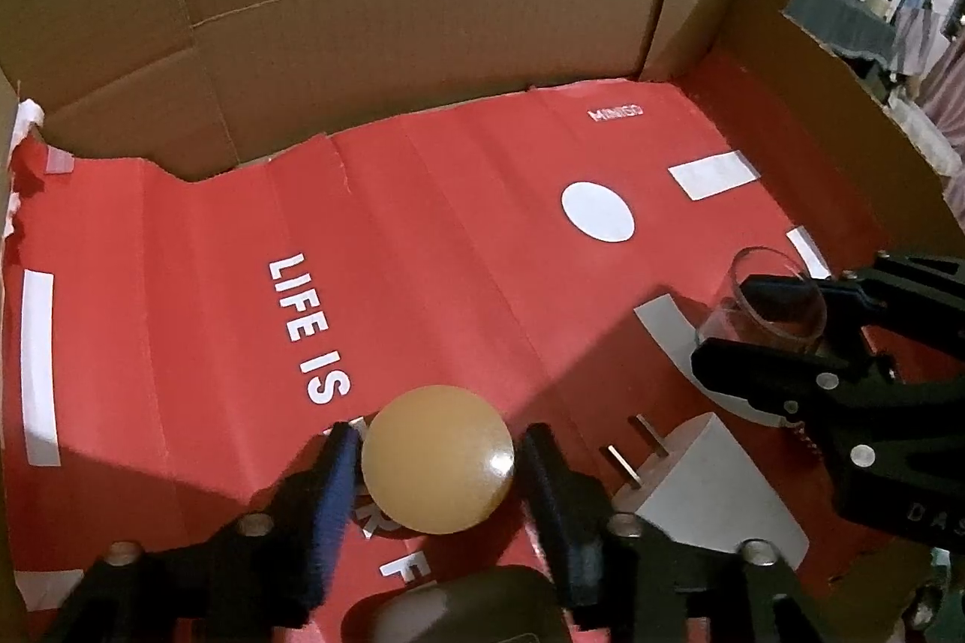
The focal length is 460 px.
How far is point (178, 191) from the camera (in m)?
0.158
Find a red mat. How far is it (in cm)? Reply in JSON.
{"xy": [200, 289], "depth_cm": 14.1}
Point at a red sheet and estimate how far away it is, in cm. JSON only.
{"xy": [442, 229], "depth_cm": 16.2}
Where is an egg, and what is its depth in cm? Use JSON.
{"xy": [437, 458], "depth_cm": 10.9}
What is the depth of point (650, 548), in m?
0.067
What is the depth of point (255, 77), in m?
0.143
